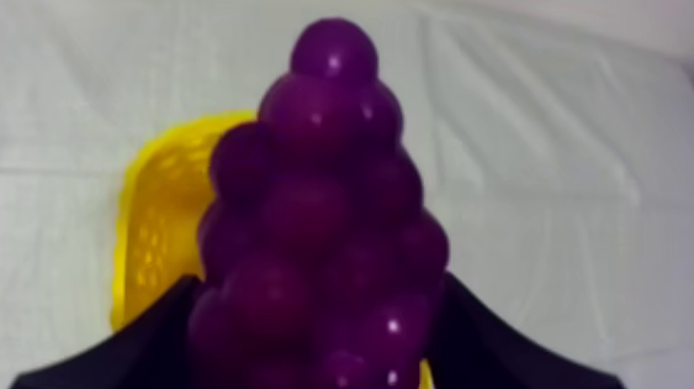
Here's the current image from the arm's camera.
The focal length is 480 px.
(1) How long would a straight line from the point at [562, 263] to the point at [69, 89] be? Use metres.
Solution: 0.471 metres.
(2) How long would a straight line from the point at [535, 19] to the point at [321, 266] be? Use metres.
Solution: 0.496 metres.
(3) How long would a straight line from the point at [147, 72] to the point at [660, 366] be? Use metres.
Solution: 0.605 metres.
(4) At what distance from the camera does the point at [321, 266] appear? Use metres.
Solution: 0.095 metres.
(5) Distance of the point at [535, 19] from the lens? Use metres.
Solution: 0.487 metres.
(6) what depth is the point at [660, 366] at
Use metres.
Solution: 0.436 metres.
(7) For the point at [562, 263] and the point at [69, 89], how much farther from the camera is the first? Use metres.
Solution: 0.082 metres.
